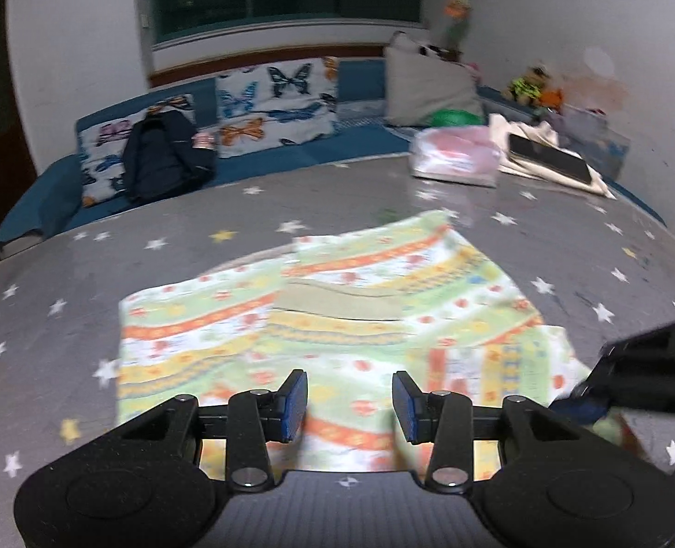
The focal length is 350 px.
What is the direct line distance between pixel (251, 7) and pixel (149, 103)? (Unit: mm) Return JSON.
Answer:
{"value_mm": 1199}
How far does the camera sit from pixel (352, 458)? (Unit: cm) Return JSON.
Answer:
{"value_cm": 16.7}
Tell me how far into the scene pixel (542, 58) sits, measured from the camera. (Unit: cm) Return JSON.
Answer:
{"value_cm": 141.6}
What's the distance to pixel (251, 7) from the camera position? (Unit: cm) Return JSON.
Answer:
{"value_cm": 183.4}
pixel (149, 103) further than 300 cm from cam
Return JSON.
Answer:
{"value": false}
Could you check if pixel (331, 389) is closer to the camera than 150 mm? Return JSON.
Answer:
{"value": false}
